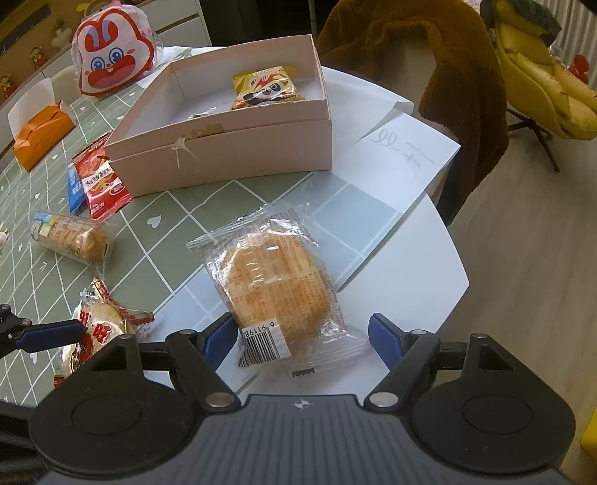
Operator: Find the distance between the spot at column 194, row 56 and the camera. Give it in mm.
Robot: Roughly 284 mm.
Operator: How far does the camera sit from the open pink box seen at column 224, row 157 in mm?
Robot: Roughly 213 mm.
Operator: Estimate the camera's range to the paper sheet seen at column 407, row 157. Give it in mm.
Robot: Roughly 235 mm.
